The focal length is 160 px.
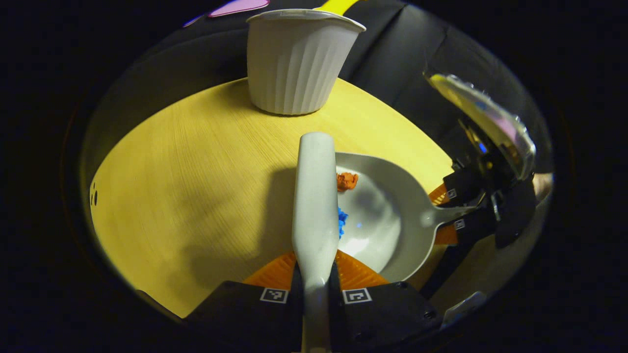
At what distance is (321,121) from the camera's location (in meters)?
0.274

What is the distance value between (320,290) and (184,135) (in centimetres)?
31.1

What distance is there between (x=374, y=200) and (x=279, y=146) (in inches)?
6.35

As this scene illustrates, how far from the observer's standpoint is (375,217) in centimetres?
19.6

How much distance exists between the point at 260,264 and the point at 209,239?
0.068 m

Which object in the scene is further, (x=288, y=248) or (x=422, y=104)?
(x=422, y=104)

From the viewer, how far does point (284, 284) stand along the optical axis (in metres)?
0.077

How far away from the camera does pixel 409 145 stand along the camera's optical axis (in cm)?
32.9

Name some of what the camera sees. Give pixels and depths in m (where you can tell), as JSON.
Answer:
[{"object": "white ribbed garbage bin", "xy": [297, 61], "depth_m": 0.152}, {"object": "orange scrap", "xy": [347, 181]}, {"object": "small white broom", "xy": [314, 196], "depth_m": 0.116}, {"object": "blue scrap", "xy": [341, 221]}, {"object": "dustpan", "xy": [387, 220], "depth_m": 0.196}]

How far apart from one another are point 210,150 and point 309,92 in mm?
187

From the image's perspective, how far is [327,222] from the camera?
0.354ft

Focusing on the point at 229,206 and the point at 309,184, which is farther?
the point at 229,206

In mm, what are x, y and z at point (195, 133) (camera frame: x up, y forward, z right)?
(90, 202, -202)

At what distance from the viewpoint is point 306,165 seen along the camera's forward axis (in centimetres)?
12.7

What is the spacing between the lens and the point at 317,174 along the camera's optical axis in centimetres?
12.4

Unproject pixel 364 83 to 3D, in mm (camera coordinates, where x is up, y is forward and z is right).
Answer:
(405, 457, 188)

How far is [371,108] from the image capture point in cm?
36.2

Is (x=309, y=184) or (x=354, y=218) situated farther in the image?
(x=354, y=218)
